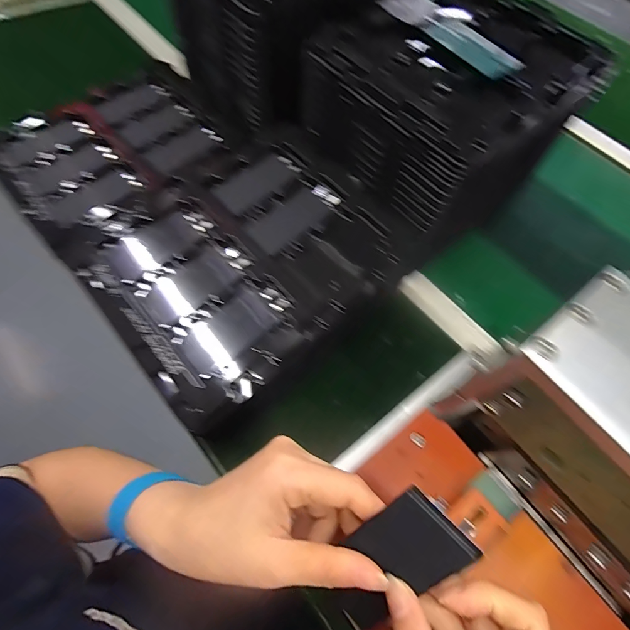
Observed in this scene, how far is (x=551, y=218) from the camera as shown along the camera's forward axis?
52.6 cm

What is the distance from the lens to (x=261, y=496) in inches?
7.41

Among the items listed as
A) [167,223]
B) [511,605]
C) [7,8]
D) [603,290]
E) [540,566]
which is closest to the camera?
[511,605]

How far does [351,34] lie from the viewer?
1.236ft

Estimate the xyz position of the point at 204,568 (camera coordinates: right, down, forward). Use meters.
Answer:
(-0.058, 0.133, 0.190)

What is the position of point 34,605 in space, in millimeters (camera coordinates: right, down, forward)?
(-161, 167, 208)

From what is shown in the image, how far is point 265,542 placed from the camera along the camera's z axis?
189 millimetres

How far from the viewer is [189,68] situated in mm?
597

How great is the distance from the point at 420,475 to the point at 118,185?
0.454 m

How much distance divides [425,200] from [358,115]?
0.373 ft

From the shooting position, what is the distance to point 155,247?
13.73 inches

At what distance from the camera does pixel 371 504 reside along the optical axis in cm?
19.1

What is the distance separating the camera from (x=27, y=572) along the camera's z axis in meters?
0.230

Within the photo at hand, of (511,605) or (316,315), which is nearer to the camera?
(511,605)

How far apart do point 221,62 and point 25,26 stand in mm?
574

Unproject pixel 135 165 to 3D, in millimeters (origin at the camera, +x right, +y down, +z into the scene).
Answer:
(-226, -188, 455)

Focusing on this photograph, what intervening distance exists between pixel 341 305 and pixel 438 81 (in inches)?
9.80

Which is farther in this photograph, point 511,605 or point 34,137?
point 34,137

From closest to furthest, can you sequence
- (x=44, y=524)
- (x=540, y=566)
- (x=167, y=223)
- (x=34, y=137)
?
(x=540, y=566) → (x=44, y=524) → (x=167, y=223) → (x=34, y=137)

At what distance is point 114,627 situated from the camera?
7.98 inches

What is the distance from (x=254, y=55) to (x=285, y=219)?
0.226m

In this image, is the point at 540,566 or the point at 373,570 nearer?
the point at 373,570

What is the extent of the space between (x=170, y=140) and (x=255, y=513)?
0.460 metres
